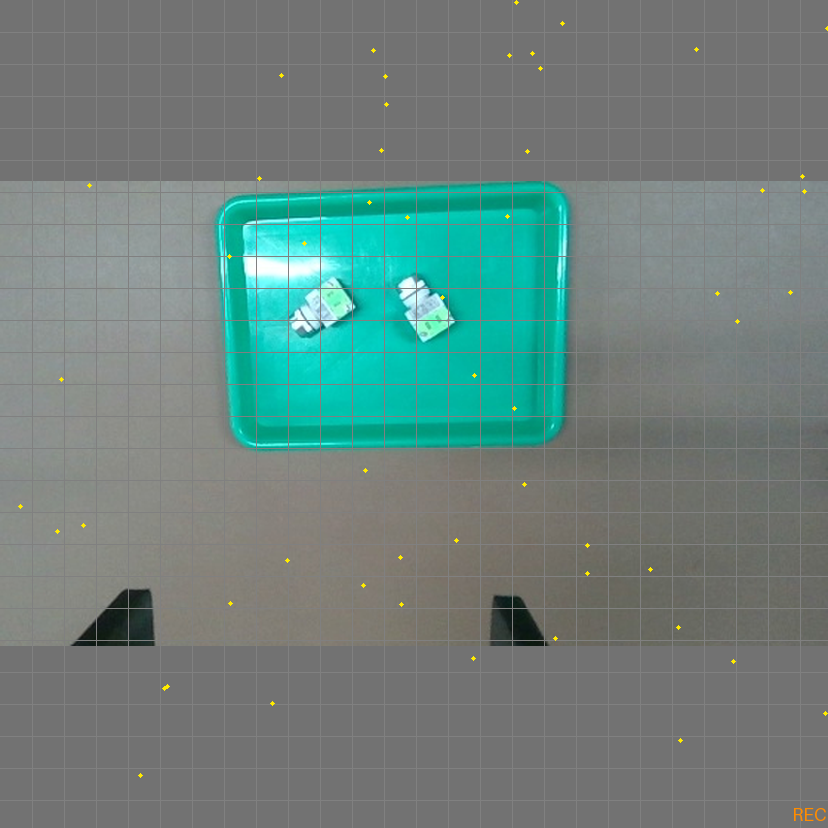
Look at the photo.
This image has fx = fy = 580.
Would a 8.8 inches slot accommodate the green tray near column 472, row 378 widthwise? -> no
